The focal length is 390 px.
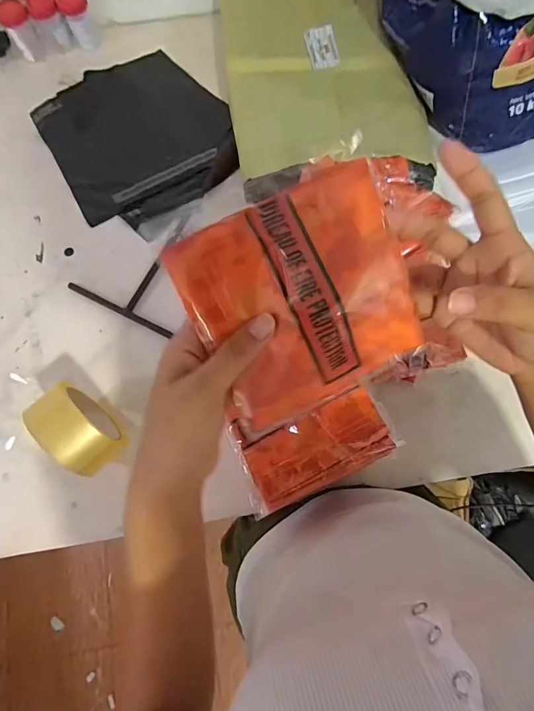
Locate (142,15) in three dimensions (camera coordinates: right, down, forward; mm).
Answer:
(-199, -546, 645)

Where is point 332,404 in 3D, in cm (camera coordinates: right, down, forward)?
(5.9, 4.4, 34.5)

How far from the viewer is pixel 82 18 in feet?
2.029

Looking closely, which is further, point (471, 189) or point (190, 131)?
point (190, 131)

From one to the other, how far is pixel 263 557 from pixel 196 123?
0.605m

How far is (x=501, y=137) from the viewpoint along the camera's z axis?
0.540 m

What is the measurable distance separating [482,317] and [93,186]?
1.886 feet

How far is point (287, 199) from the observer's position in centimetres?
21.5

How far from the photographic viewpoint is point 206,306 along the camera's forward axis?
217 mm

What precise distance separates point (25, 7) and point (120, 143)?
0.779 feet

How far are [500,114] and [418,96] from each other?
11.7 centimetres

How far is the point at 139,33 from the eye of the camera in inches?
25.53

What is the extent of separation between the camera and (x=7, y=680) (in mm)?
1158

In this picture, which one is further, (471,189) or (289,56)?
(289,56)

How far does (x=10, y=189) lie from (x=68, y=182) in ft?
0.291

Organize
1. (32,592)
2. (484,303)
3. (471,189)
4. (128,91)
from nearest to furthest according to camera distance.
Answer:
1. (484,303)
2. (471,189)
3. (128,91)
4. (32,592)

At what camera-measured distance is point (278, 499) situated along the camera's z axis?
32.1 centimetres

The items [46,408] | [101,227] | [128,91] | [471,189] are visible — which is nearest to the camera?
[471,189]

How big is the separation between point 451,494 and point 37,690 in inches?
52.82

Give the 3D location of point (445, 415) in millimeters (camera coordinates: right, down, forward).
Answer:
(222, 75, 472)

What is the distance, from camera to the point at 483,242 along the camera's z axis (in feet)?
0.777

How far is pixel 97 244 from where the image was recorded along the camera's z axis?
0.558 metres

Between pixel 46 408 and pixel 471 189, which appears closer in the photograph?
pixel 471 189
